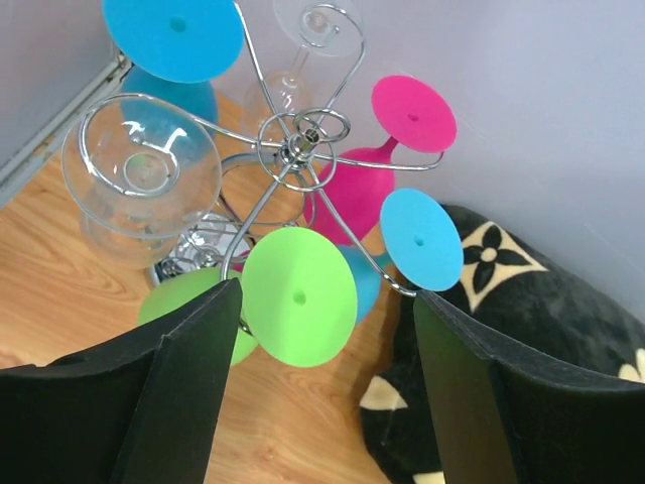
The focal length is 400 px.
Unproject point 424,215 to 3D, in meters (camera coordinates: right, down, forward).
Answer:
(0.069, -0.022, 0.281)

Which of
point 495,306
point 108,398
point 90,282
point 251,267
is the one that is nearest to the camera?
point 108,398

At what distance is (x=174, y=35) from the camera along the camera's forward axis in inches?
8.47

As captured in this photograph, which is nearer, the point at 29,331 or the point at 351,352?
the point at 29,331

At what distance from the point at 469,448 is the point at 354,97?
513mm

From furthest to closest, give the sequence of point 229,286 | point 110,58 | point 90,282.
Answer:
point 110,58 → point 90,282 → point 229,286

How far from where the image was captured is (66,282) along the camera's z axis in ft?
1.479

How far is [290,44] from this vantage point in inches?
20.01

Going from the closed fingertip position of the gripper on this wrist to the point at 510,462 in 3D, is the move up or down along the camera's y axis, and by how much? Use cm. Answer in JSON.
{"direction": "down", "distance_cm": 2.1}

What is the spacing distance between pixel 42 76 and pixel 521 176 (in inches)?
24.36

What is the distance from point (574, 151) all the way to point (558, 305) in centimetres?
19.7

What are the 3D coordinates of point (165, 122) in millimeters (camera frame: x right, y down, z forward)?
(-84, -64, 202)

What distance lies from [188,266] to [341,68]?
321 millimetres

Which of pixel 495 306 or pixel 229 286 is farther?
pixel 495 306

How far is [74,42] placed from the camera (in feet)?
1.567

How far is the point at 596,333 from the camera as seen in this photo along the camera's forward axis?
510 mm

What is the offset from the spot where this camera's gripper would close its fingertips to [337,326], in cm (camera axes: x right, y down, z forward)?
(0.5, 2.6, 6.6)

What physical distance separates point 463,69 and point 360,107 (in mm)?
149

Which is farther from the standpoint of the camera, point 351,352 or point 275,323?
point 351,352

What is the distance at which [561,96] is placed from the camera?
43.3cm

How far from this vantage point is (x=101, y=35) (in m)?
0.531

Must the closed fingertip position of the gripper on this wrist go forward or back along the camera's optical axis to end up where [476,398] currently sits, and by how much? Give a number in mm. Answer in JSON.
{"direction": "back", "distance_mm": 64}

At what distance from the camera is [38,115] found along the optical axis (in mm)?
487

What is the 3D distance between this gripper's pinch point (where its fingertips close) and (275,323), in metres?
0.057

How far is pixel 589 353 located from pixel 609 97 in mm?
305

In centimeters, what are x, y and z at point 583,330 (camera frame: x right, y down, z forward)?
(32.9, 10.9, 50.4)

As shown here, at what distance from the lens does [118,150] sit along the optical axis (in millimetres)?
189
